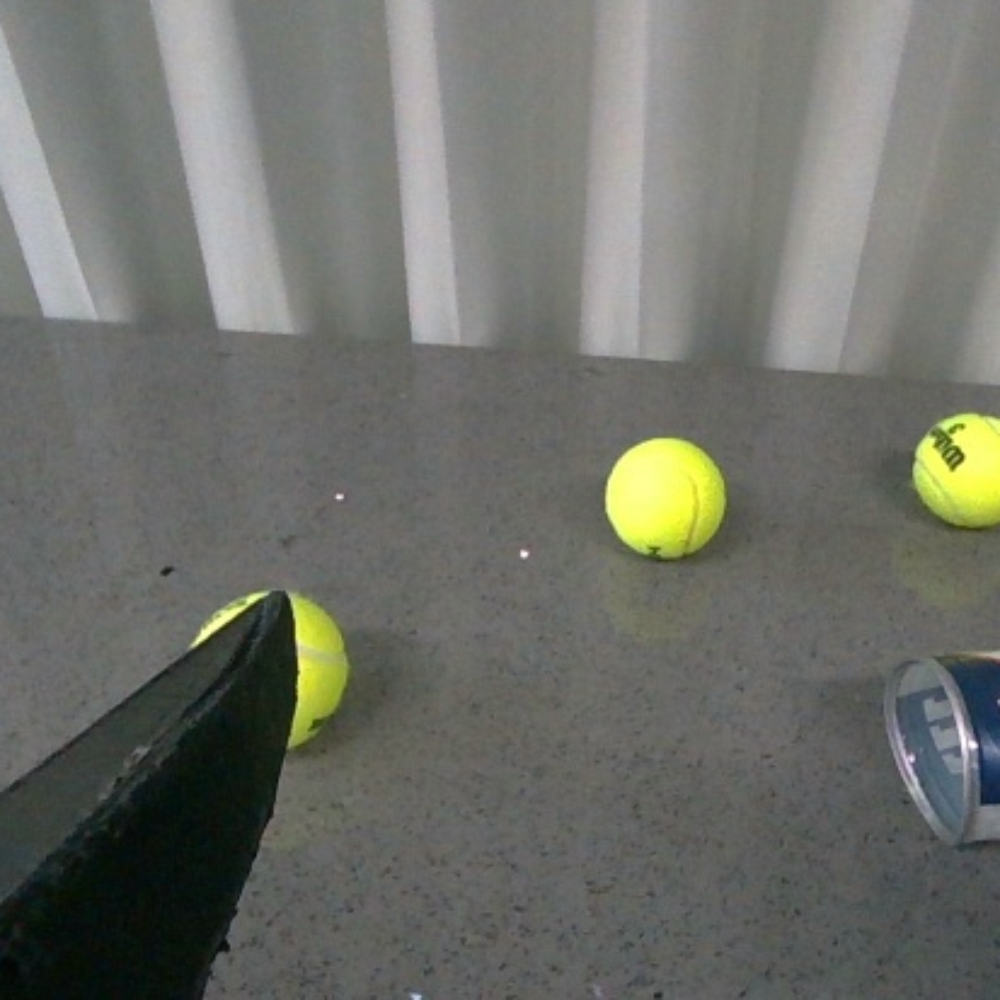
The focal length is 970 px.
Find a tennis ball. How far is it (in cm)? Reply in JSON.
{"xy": [662, 485], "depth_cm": 52.3}
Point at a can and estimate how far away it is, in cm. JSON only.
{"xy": [991, 732], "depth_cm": 37.3}
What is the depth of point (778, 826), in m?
0.41
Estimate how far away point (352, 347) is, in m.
0.76
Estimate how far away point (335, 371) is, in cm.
72.1
